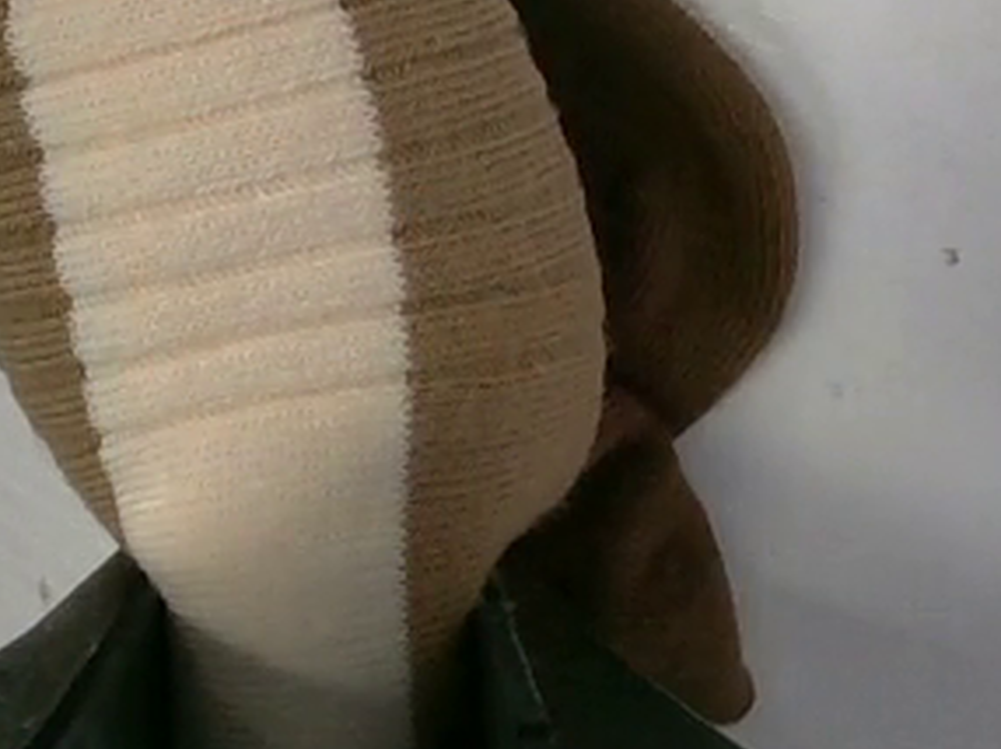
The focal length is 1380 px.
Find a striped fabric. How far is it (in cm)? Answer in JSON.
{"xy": [246, 162], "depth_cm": 10.1}
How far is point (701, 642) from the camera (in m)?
0.142
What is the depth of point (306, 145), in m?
0.100
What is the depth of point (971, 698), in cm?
14.1
